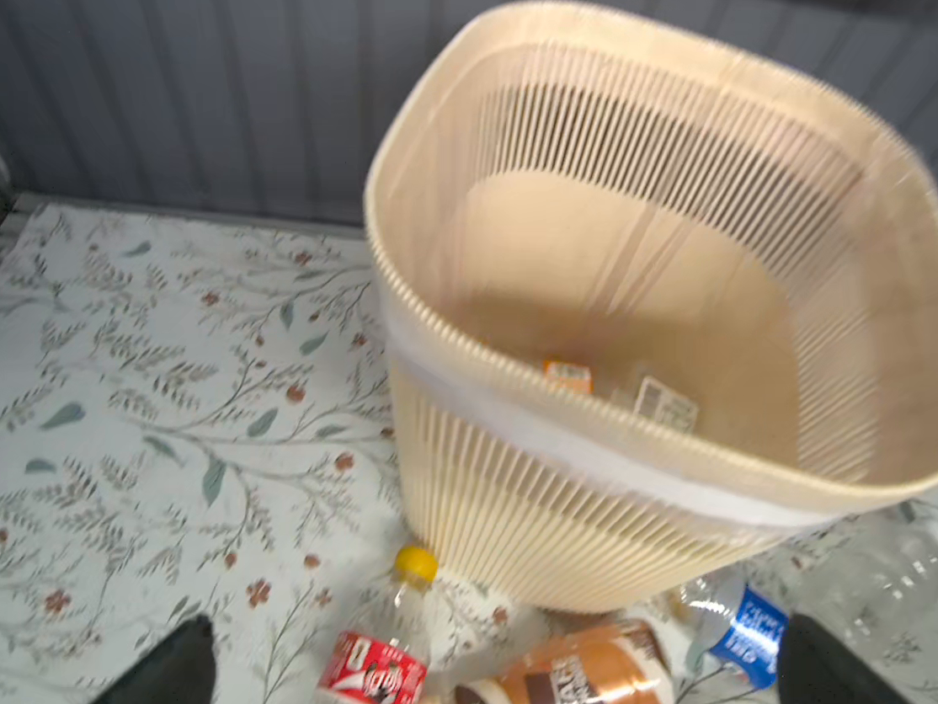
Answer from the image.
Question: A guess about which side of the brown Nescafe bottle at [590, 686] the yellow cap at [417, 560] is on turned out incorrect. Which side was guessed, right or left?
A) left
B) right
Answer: B

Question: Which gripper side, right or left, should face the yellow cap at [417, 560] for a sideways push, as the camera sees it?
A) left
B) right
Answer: A

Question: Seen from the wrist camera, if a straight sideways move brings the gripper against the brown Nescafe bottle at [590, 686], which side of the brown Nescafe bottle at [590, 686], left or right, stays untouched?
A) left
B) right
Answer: B

